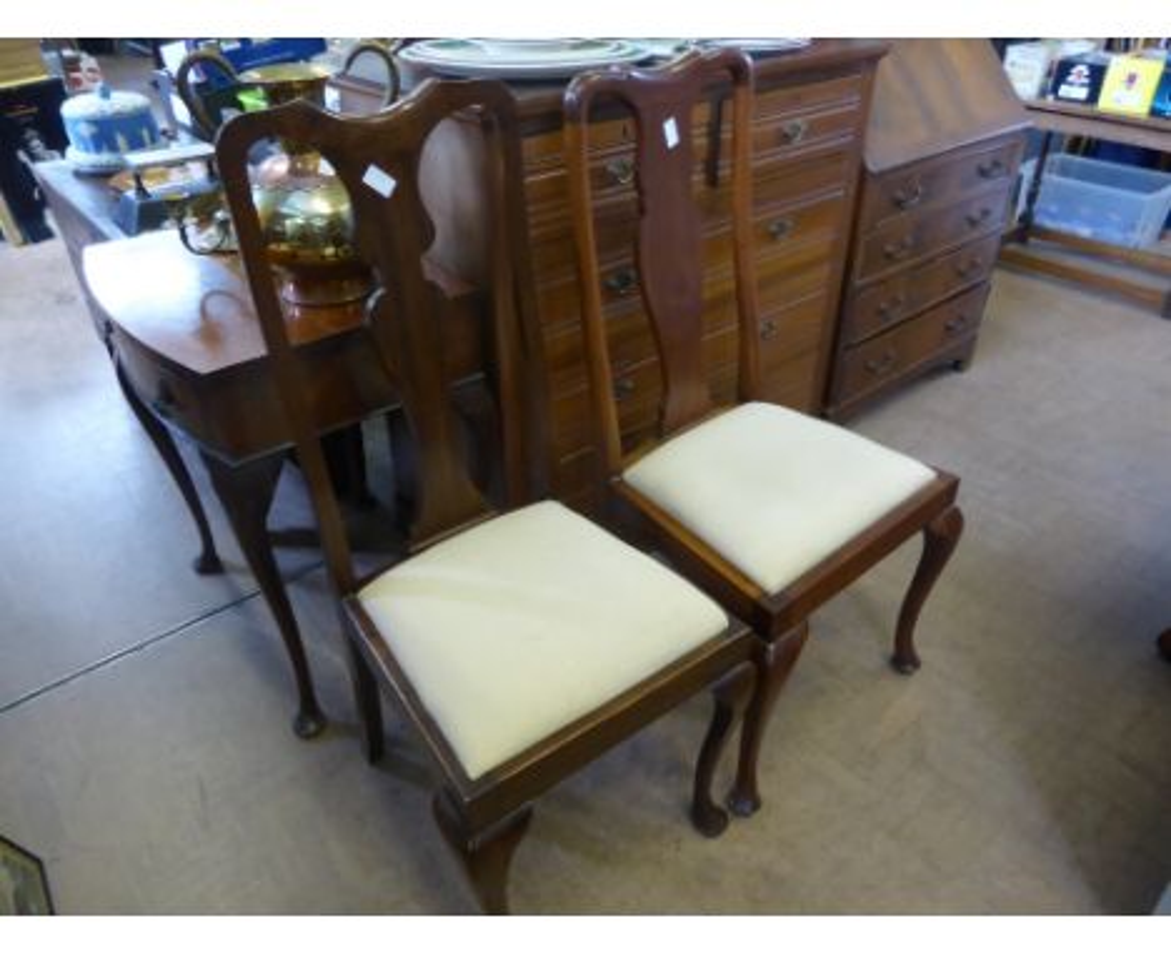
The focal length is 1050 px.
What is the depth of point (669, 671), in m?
1.310
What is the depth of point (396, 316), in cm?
135.2
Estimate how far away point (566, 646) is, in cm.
128.7
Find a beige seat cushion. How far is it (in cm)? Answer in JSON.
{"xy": [531, 626], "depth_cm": 130.8}
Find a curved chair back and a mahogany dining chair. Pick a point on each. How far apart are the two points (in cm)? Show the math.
Curved chair back: at (396, 286), depth ≈ 134.0 cm
Mahogany dining chair: at (474, 569), depth ≈ 140.0 cm
Gap in the image plane ≈ 37.6 cm
Depth gap = 140.0 - 134.0 = 6.0 cm
Straight-line distance = √(gap in the image plane² + depth gap²) = √(37.6² + 6.0²) = 38.1 cm
